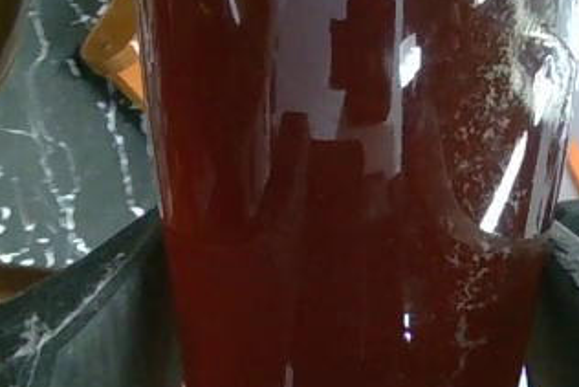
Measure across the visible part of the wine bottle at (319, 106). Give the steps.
True size ≈ 5.5 cm
Edge pixels: (149, 106), (570, 106)
Size in pixels = 570 − 149 = 421 px
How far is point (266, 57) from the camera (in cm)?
9.4
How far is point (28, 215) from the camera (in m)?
0.404
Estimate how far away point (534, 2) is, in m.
0.095
